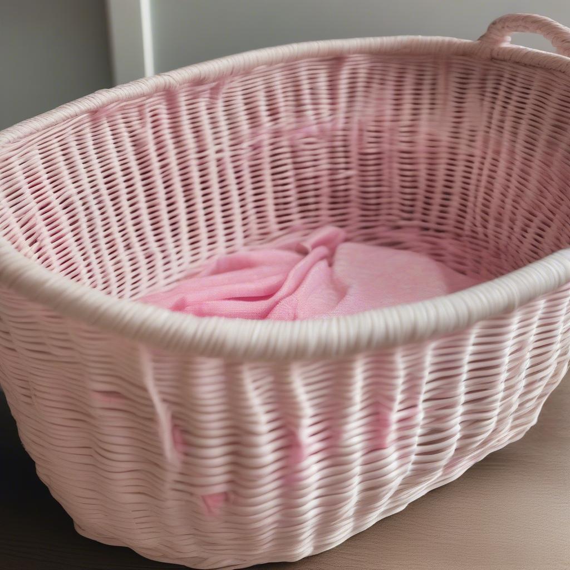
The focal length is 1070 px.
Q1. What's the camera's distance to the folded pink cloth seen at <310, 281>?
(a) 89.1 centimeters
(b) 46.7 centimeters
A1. (a)

